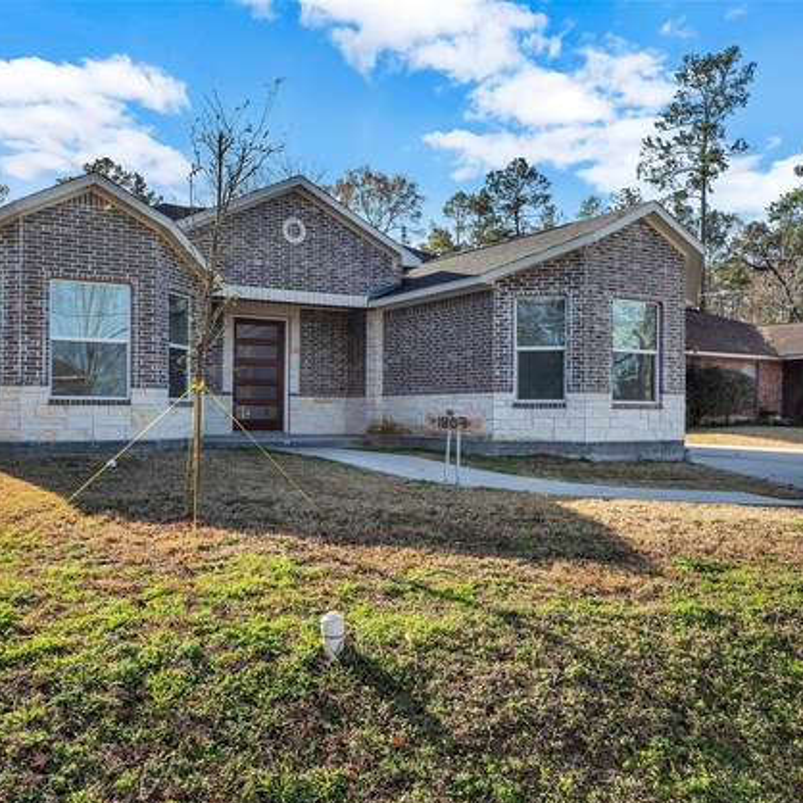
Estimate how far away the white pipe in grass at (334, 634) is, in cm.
393.0
